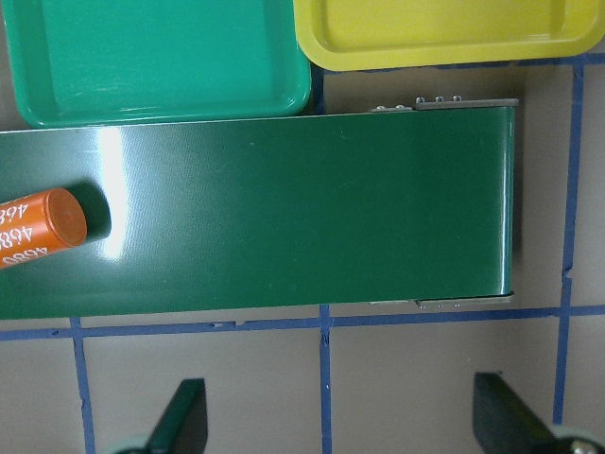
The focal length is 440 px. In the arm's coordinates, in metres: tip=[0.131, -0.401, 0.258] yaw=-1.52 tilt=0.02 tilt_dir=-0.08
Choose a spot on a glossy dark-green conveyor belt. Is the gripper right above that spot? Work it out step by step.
Glossy dark-green conveyor belt: at (366, 207)
Spot straight below the gripper: (319, 276)
Error right in the image ≈ 0.038 m
Error up in the image ≈ 0.055 m
Image right, in the arm's axes = (cos(yaw), sin(yaw)) = (cos(-1.52), sin(-1.52)) = (0.051, -0.999)
Image up, in the arm's axes = (-sin(yaw), cos(yaw)) = (0.999, 0.051)
Move = error right · image right + error up · image up = 0.038 · (0.051, -0.999) + 0.055 · (0.999, 0.051) = (0.057, -0.035) m
Target = tip + move = (0.131, -0.401) + (0.057, -0.035) = (0.188, -0.436) m
Length of the move = √(0.057² + (-0.035)²) = 0.067 m
Lined up (within 0.02 m)? 0.067 ≥ 0.02, so no
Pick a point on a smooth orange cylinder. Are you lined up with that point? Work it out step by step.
Smooth orange cylinder: at (43, 224)
Spot straight below the gripper: (319, 276)
Error right in the image ≈ -0.199 m
Error up in the image ≈ 0.050 m
Image right, in the arm's axes = (cos(yaw), sin(yaw)) = (cos(-1.52), sin(-1.52)) = (0.051, -0.999)
Image up, in the arm's axes = (-sin(yaw), cos(yaw)) = (0.999, 0.051)
Move = error right · image right + error up · image up = -0.199 · (0.051, -0.999) + 0.050 · (0.999, 0.051) = (0.040, 0.201) m
Target = tip + move = (0.131, -0.401) + (0.040, 0.201) = (0.171, -0.200) m
Length of the move = √(0.040² + 0.201²) = 0.205 m
Lined up (within 0.02 m)? 0.205 ≥ 0.02, so no
